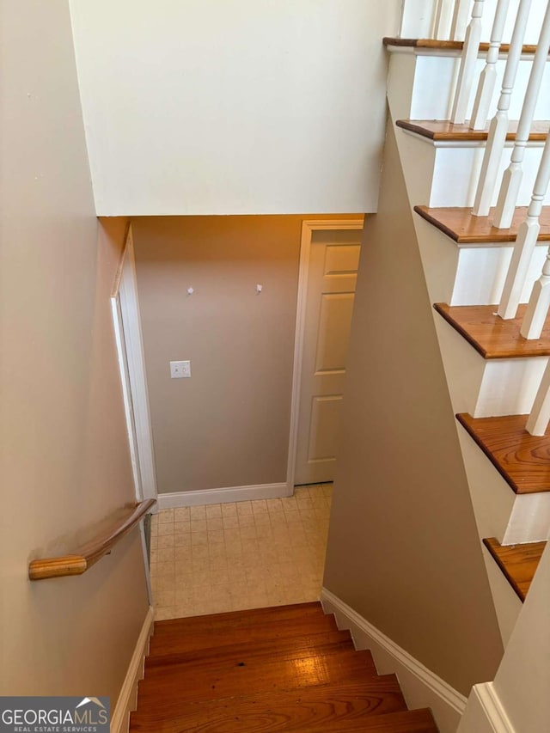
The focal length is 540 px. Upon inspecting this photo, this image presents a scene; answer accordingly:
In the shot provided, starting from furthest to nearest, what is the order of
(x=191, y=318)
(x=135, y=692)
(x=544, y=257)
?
1. (x=191, y=318)
2. (x=135, y=692)
3. (x=544, y=257)

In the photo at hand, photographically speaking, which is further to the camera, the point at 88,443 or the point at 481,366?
the point at 88,443

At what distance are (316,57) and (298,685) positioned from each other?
93.7 inches

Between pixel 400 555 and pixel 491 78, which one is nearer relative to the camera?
pixel 491 78

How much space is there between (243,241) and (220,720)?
219cm

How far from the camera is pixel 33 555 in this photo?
1.07 metres

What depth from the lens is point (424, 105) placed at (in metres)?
1.62

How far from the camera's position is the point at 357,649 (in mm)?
2516

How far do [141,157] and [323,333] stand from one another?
6.26 feet

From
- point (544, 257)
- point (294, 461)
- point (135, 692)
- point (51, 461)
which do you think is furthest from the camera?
point (294, 461)

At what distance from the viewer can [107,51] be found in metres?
1.57

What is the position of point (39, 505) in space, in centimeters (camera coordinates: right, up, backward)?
(-48, -28, -111)

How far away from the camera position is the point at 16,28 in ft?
3.46

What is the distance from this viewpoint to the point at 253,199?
184cm

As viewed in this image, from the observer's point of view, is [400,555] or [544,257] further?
[400,555]

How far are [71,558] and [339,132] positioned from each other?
1.49m

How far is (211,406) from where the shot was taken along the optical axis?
3.41 m

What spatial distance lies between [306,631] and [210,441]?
130 cm

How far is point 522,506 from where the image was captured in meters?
1.22

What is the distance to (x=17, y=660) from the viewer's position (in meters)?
0.96

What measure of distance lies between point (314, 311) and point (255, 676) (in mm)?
1967

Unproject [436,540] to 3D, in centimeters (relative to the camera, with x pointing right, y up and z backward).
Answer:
(48, -52, -161)

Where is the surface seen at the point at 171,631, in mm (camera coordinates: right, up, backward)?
(-542, -1384, -2842)
